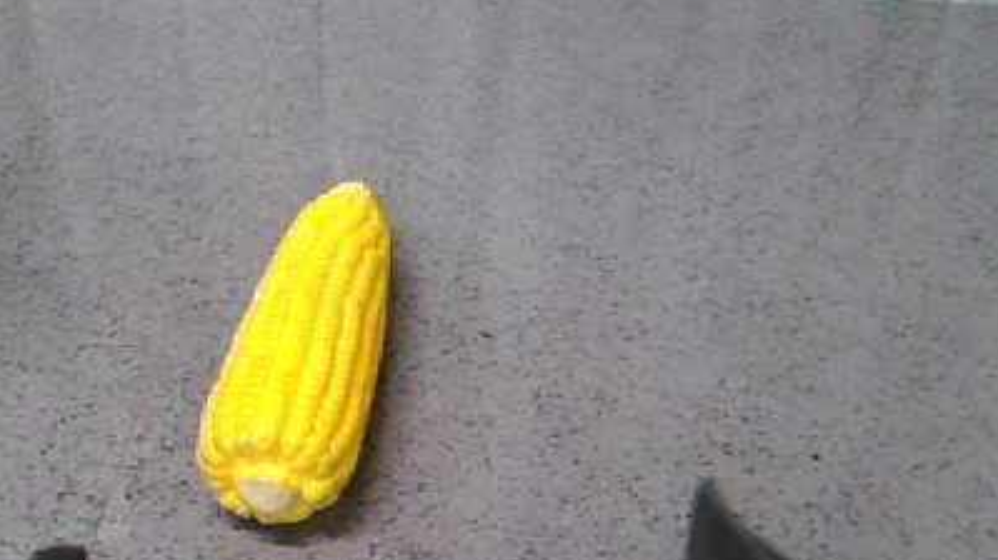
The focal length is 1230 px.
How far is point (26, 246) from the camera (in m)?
0.526
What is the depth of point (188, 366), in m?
0.463
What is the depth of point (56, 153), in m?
0.592
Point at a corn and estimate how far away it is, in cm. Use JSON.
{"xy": [291, 393], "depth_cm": 38.3}
